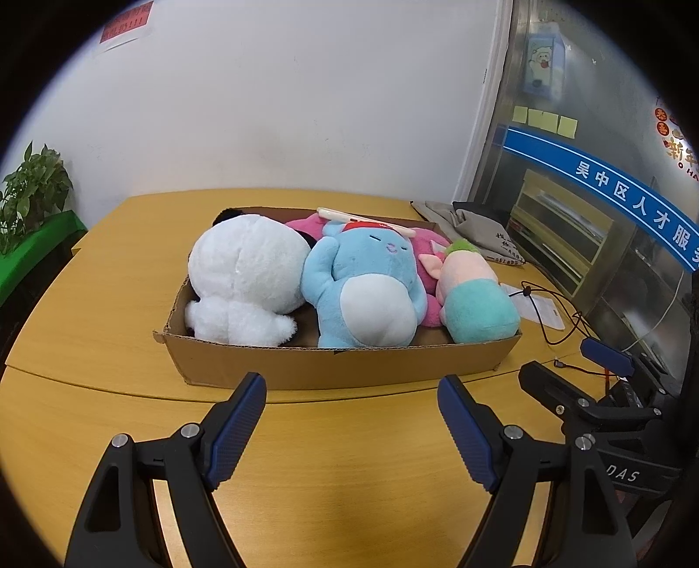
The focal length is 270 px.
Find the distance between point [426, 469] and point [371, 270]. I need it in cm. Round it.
23
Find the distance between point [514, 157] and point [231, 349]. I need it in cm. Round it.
106
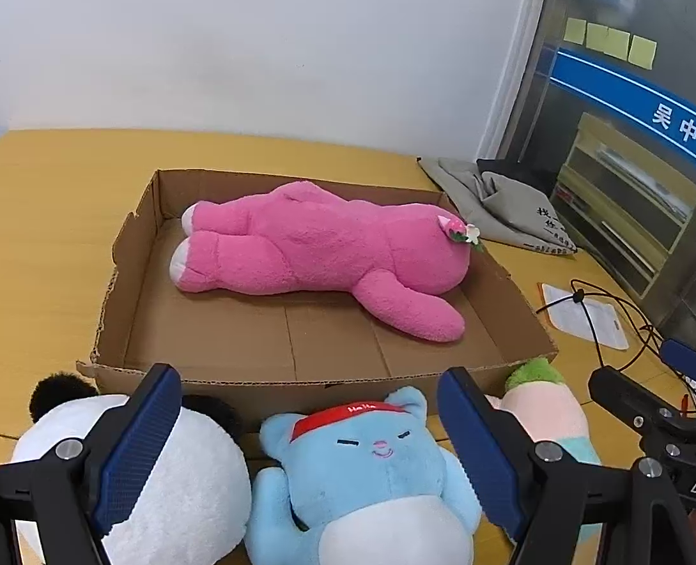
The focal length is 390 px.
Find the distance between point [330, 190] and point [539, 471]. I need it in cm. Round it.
50
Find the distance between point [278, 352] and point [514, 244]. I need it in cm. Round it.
53
